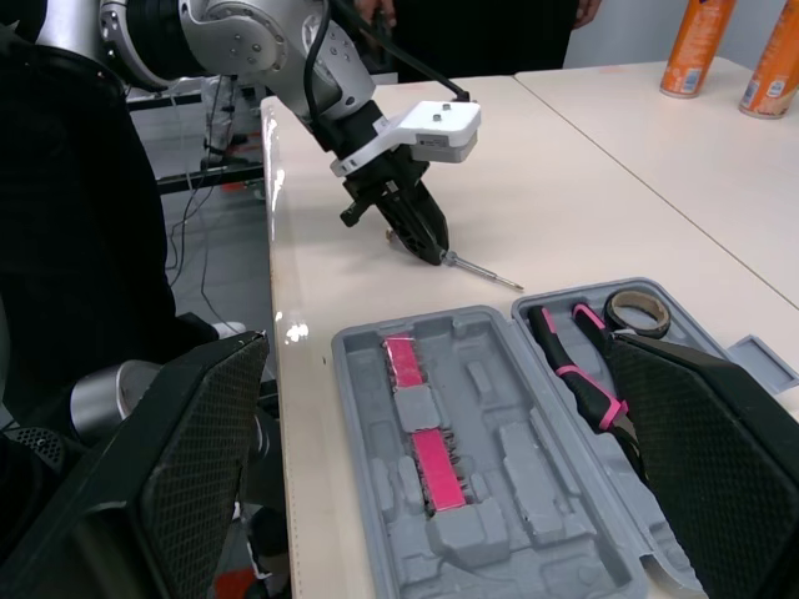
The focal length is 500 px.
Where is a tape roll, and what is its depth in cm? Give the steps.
Position in the image: (644, 302)
Edges: (604, 305), (669, 319)
Apparent size = sqrt((669 - 604)**2 + (319 - 305)**2) = 66 px
Real size ~ 4.3 cm
Depth = focal length * real size / apparent size = 500 * 4.3 / 66 = 32.6 cm
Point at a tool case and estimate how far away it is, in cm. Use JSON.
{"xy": [562, 523], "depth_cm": 24.0}
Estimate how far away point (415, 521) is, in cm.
24.5
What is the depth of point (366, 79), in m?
0.350
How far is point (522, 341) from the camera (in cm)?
32.8
